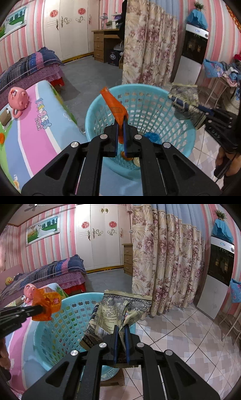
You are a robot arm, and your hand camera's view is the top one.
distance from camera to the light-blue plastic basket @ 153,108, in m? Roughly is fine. 0.30
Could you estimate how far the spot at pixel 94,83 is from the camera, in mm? 1254
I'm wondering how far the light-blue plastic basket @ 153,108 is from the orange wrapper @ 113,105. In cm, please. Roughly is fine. 23
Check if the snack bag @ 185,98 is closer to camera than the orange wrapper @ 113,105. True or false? False
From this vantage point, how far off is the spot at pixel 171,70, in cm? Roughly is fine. 111
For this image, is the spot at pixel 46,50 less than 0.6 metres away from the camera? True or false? False
